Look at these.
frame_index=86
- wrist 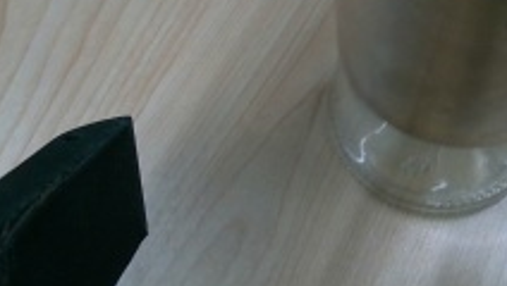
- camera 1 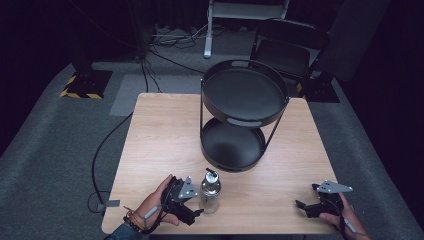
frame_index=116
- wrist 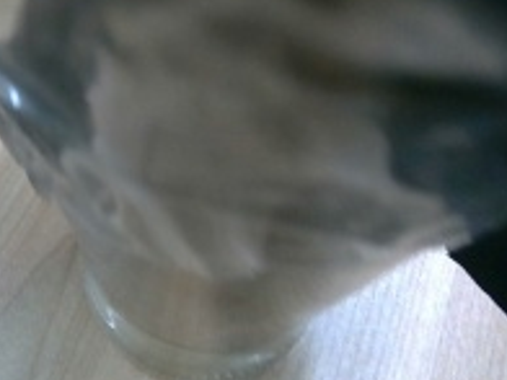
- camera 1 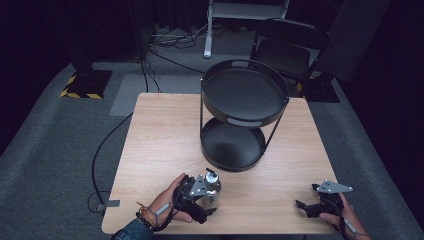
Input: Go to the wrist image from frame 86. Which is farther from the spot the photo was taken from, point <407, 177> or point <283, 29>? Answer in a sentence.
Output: For point <407, 177> versus point <283, 29>, the deeper object is point <283, 29>.
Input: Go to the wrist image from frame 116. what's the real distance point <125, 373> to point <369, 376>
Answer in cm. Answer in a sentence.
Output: The real-world distance between point <125, 373> and point <369, 376> is approximately 6.4 cm.
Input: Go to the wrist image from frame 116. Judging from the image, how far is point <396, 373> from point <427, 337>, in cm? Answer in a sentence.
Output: The 3D distance between point <396, 373> and point <427, 337> comes to 1.4 cm.
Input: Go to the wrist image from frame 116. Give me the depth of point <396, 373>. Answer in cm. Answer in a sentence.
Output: The estimated depth of point <396, 373> from the camera is 16.0 cm.
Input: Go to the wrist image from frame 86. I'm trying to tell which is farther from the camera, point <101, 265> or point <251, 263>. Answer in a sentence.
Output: Of point <101, 265> and point <251, 263>, the more remote from the camera is point <251, 263>.
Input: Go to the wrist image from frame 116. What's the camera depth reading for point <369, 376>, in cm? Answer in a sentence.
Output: The camera is separated from point <369, 376> by 15.9 cm.
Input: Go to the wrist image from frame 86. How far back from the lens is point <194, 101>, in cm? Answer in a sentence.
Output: From the look of it, point <194, 101> is 17.4 cm from the camera.
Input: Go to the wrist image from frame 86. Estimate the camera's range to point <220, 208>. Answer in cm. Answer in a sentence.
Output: Looking through the camera, point <220, 208> is about 15.9 cm away.
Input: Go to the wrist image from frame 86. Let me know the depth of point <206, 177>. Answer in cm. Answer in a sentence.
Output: The estimated depth of point <206, 177> from the camera is 16.4 cm.
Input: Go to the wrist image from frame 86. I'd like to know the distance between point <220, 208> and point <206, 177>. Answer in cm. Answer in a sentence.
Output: A straight line from point <220, 208> to point <206, 177> would be 1.1 cm long.
